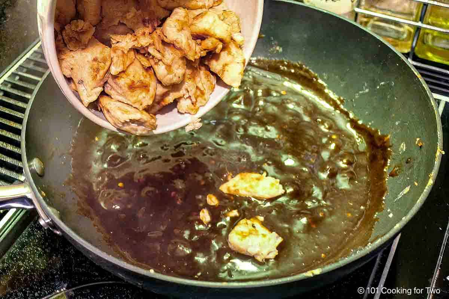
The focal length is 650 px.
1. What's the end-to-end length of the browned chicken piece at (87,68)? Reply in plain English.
The physical length of the browned chicken piece at (87,68) comes to roughly 4.5 centimeters.
